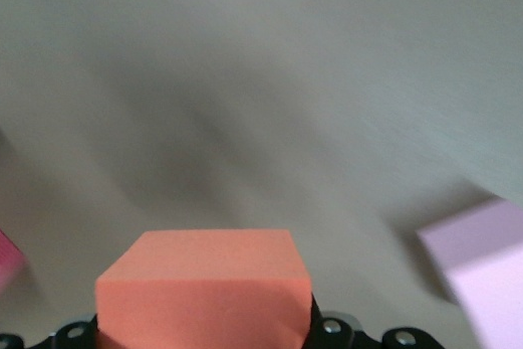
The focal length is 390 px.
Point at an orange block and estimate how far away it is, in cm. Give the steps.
Position in the image: (201, 306)
Edge pixels: (96, 306), (310, 306)
Size in the image = 310 - 96 = 214 px
Real size: about 5.9 cm
Distance = focal length * real size / size in the image = 390 * 5.9 / 214 = 10.8 cm
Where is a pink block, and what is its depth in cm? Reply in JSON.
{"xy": [495, 253], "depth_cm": 20.9}
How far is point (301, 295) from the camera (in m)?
0.107
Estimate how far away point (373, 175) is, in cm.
27.1
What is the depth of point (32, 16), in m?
0.302
